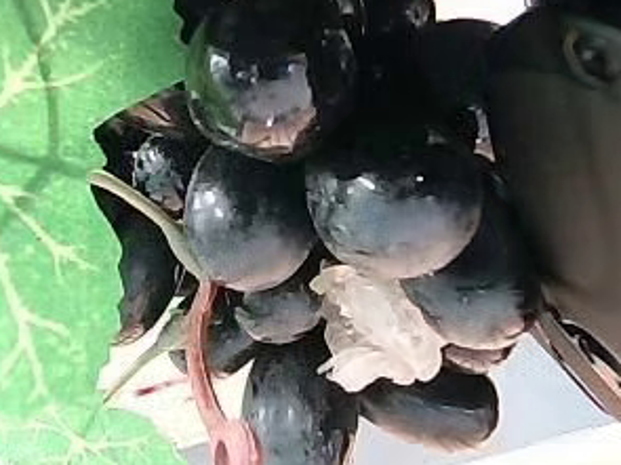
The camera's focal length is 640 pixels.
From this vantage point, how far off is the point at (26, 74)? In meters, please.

Around 0.069 meters

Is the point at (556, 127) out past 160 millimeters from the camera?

No

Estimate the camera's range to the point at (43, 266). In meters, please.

Around 0.076 meters

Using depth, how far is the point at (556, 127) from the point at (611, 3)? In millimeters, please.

Around 16 millimeters

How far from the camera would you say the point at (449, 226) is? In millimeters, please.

Around 81 millimeters

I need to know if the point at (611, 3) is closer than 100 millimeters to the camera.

Yes

